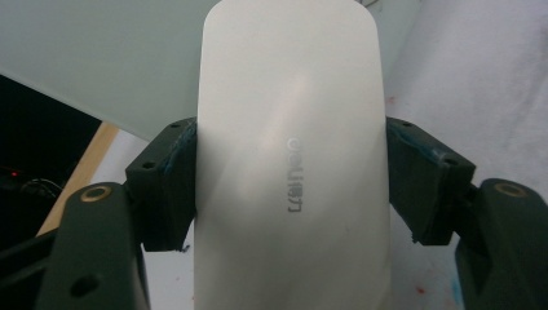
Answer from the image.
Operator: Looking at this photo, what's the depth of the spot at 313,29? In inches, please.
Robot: 3.9in, roughly.
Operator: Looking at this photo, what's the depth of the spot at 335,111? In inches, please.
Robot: 3.8in, roughly.
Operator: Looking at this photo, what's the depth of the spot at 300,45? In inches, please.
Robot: 3.9in, roughly.
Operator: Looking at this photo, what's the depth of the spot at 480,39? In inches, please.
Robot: 6.7in, roughly.
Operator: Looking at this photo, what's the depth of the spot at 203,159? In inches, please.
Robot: 3.8in, roughly.
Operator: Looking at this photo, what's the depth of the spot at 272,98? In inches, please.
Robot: 3.8in, roughly.
